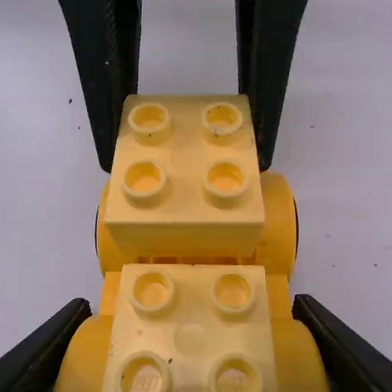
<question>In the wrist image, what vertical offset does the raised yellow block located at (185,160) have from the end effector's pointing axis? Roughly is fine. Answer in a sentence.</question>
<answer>Move 49 millimeters up.</answer>
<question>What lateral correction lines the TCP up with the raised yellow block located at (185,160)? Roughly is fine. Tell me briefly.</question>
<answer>Something like 2 millimeters left.</answer>
